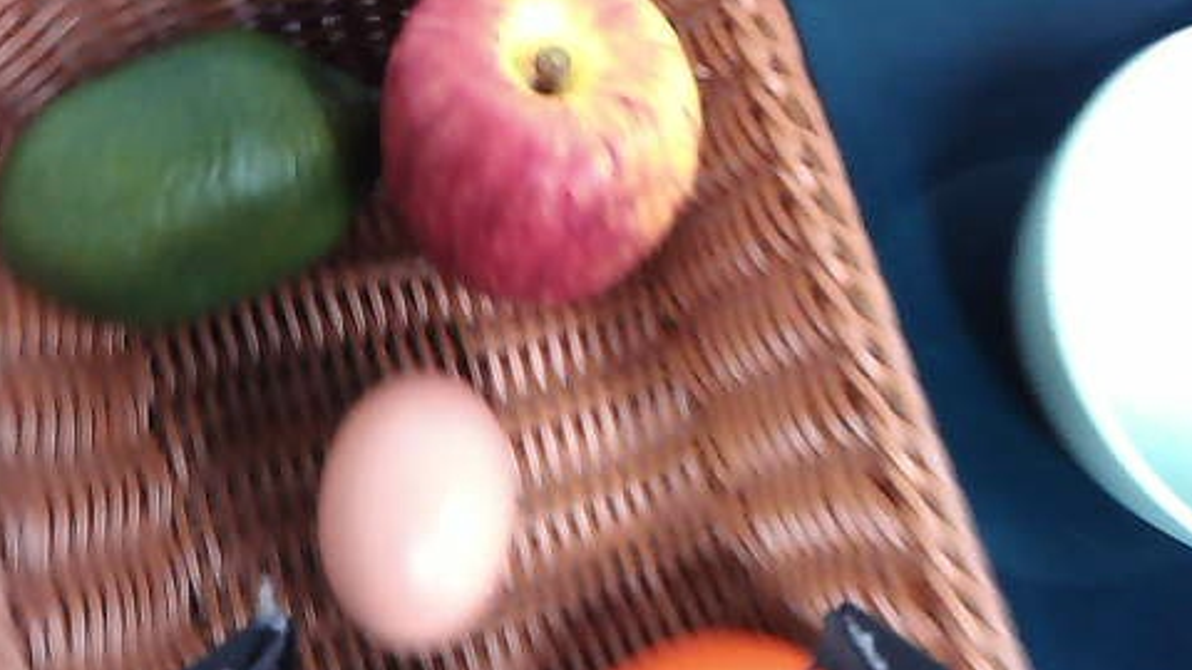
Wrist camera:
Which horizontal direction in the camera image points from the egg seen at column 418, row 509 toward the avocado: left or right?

Left.

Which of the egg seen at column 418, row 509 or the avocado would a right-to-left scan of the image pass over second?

The avocado.

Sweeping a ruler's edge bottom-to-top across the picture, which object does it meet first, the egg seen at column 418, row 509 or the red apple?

The egg.

